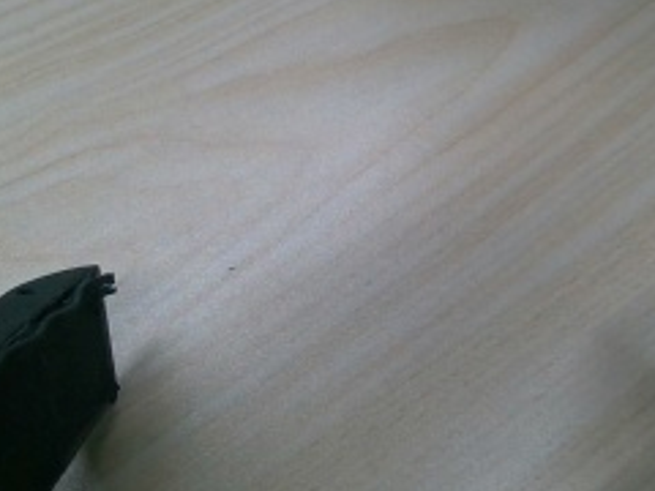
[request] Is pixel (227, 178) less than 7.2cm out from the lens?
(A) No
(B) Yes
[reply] A
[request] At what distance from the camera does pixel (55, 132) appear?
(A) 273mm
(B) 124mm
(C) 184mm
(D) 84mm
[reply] B
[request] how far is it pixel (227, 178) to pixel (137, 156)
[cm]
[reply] 1.9cm
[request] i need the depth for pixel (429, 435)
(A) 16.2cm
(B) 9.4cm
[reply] B
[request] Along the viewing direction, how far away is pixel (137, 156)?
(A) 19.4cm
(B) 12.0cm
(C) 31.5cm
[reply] B
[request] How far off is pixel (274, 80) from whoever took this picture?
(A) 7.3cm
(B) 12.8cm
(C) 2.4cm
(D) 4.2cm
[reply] B
